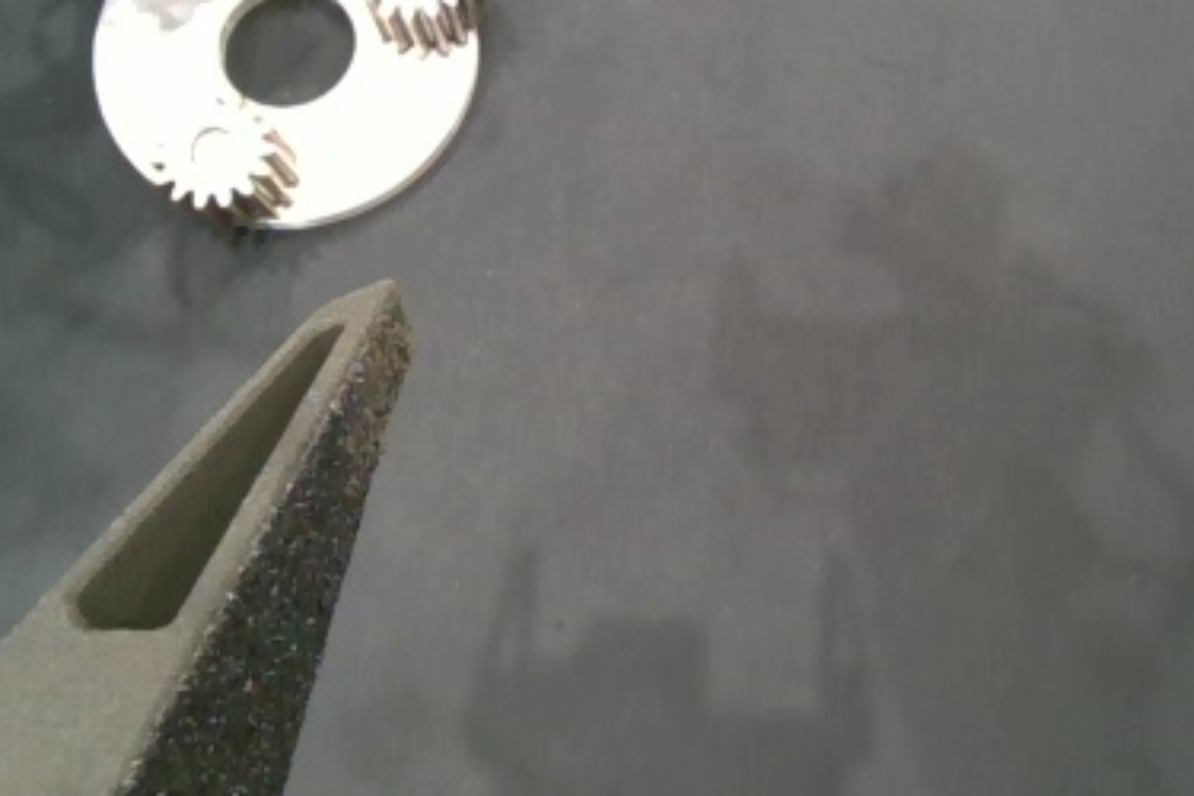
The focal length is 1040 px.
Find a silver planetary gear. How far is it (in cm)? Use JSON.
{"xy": [227, 170], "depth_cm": 36.3}
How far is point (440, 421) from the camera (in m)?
0.359
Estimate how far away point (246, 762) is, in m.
0.081
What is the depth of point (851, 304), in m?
0.376
